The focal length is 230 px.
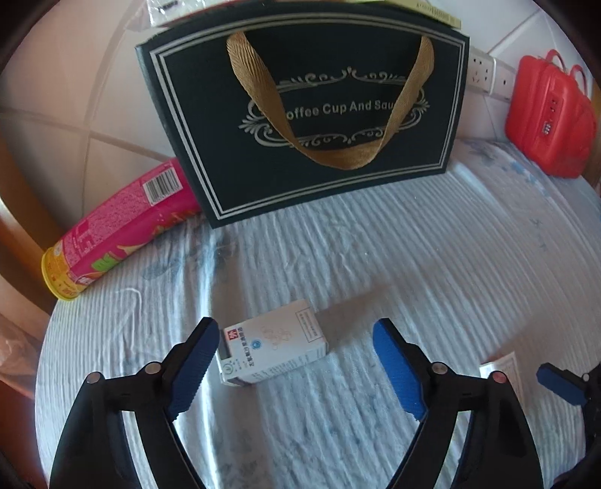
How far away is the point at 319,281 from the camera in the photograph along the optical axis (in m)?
0.17

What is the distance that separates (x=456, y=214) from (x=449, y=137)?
8.8 cm

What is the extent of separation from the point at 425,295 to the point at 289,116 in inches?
6.34

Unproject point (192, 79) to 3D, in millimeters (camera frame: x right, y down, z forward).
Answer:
(-65, -108, 101)

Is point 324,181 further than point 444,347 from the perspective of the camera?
Yes

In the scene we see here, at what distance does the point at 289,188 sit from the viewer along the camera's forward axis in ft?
0.64

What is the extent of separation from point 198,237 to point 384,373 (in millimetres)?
191

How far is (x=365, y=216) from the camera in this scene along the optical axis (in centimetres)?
19.8

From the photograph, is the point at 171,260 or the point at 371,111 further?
the point at 171,260

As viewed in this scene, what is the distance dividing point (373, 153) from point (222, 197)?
129mm

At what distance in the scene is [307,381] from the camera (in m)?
0.12

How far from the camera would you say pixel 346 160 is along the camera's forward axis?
171mm

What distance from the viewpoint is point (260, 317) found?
0.407ft

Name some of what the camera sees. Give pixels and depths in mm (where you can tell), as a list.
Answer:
- pink snack tube [116, 229]: 164 mm
- red bear-shaped case [548, 116]
- black gift bag [315, 112]: 144 mm
- small white box [272, 347]: 113 mm

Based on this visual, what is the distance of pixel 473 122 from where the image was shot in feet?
0.90

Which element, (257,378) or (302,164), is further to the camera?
(302,164)

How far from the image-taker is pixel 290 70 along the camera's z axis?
114 mm

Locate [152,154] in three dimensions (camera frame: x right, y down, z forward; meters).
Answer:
(-0.197, -0.137, 0.247)
